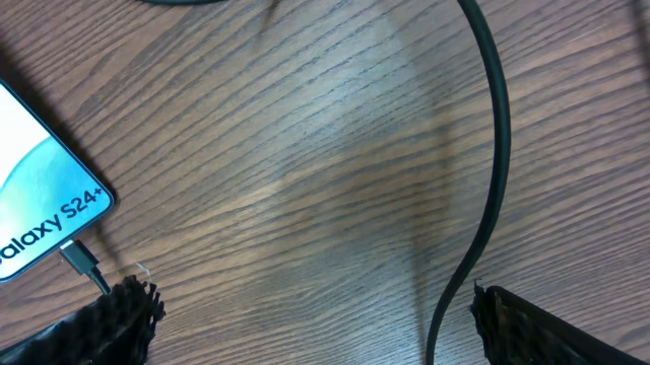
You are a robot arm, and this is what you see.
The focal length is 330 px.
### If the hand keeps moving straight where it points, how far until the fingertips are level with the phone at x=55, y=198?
12.1 centimeters

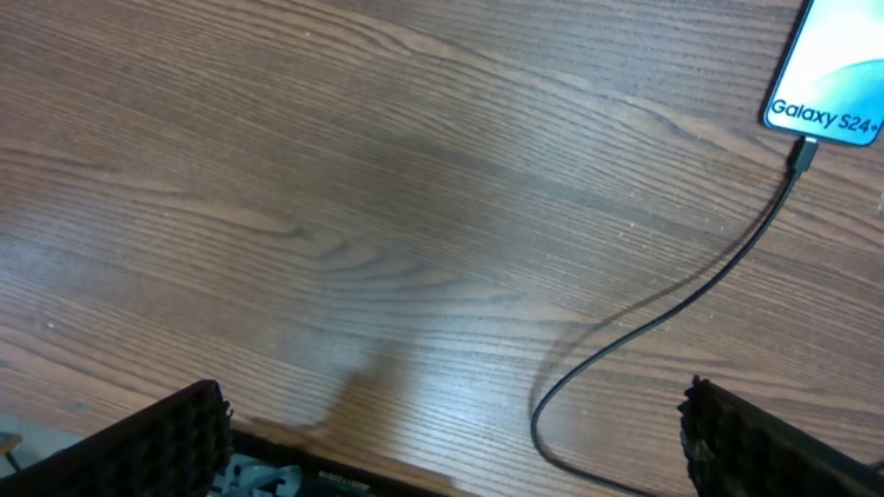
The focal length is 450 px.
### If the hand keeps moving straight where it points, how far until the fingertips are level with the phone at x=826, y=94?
24.1 centimeters

